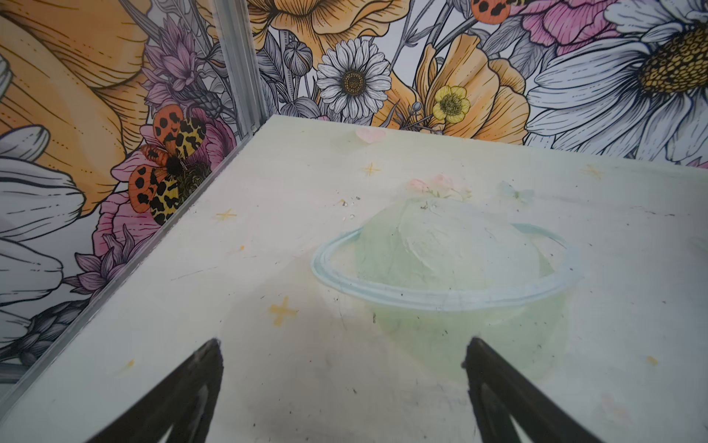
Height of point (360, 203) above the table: 0 mm
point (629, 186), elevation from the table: 0 mm
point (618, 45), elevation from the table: 133 mm
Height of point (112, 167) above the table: 50 mm
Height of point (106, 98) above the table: 104 mm
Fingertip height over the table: 103 mm
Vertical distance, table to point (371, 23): 136 mm
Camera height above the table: 206 mm
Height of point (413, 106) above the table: 30 mm
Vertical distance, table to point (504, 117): 30 mm
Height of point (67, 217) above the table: 37 mm
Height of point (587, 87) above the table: 84 mm
